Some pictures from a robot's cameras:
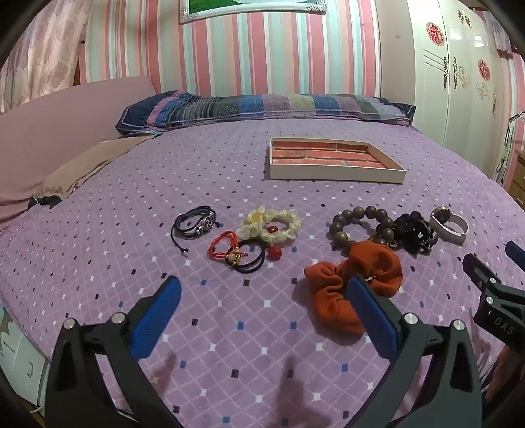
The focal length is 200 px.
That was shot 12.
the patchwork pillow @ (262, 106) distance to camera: 114.7 cm
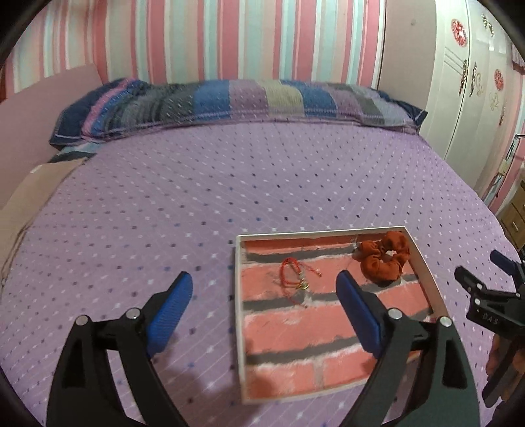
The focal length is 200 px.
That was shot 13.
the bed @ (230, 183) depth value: 47.1 cm
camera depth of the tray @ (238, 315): 22.2 cm
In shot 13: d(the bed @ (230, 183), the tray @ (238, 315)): 32.0 cm
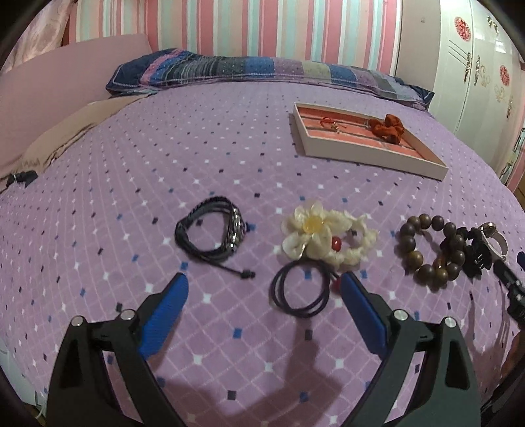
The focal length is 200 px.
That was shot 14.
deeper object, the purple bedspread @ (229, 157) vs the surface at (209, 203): the purple bedspread @ (229, 157)
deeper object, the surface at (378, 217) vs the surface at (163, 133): the surface at (163, 133)
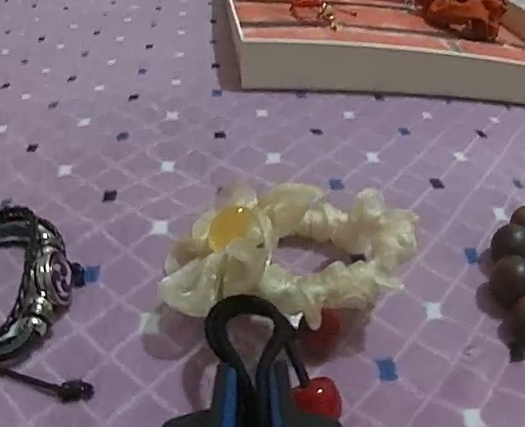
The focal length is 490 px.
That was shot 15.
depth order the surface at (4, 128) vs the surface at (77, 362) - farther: the surface at (4, 128)
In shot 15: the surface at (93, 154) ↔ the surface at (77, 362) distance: 13.1 cm
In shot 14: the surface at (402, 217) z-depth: 21.6 cm
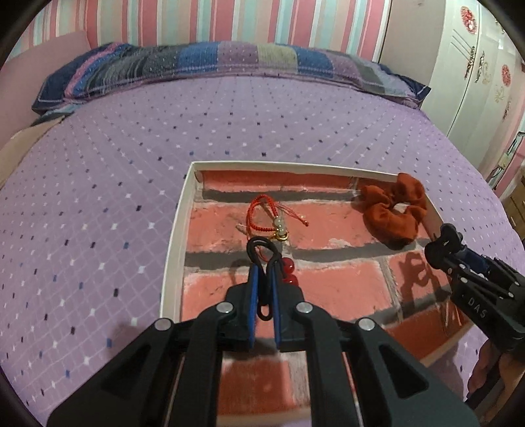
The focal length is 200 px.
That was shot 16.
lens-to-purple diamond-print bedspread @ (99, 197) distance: 21.5 cm
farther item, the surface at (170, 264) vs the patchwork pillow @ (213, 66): the patchwork pillow @ (213, 66)
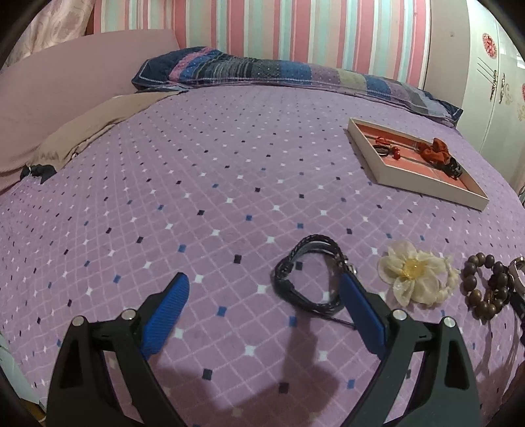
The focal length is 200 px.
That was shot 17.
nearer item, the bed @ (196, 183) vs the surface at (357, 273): the surface at (357, 273)
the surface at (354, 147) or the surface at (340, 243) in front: the surface at (340, 243)
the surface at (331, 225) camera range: 21.0 cm
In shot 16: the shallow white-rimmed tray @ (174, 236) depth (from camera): 15.4 cm
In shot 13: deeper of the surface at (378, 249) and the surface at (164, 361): the surface at (378, 249)
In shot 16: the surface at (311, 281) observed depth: 17.4 cm
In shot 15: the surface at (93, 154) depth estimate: 25.2 cm
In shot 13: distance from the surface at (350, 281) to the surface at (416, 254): 32.2 cm
